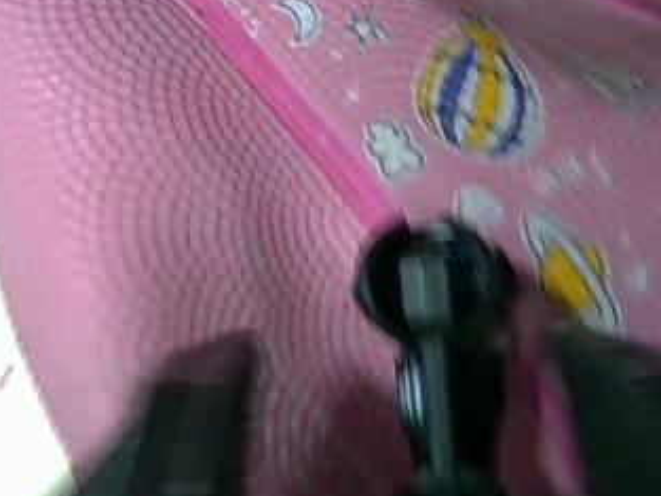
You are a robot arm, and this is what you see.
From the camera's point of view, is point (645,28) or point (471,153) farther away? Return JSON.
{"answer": "point (471,153)"}
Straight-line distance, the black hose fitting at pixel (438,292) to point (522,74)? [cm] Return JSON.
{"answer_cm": 3.5}
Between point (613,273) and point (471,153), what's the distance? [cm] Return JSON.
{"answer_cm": 2.6}
